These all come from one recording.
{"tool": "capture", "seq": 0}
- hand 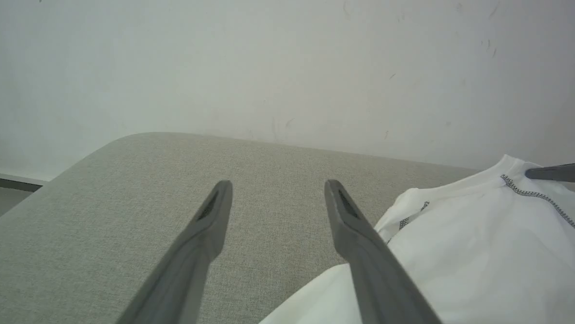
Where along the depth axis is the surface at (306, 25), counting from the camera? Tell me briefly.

Maybe 17.8 inches.

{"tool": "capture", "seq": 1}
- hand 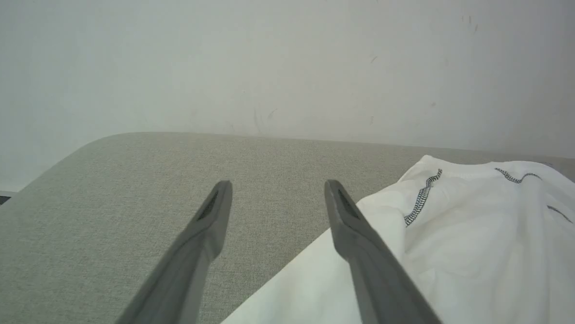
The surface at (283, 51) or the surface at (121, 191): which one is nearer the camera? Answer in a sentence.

The nearer one is the surface at (121, 191).

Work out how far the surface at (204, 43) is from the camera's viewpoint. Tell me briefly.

Depth: 18.2 inches.

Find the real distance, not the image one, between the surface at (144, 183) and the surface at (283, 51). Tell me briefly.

About 13.6 inches, straight-line.

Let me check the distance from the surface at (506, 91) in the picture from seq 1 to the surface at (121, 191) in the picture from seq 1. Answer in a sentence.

It comes to 28.6 inches.

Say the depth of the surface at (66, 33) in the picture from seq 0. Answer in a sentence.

It's 19.6 inches away.

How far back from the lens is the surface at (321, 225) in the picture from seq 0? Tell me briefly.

Close to 10.1 inches.

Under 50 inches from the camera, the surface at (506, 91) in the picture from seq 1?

Yes.

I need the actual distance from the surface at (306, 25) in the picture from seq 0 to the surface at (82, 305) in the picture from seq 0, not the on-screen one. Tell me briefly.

19.7 inches

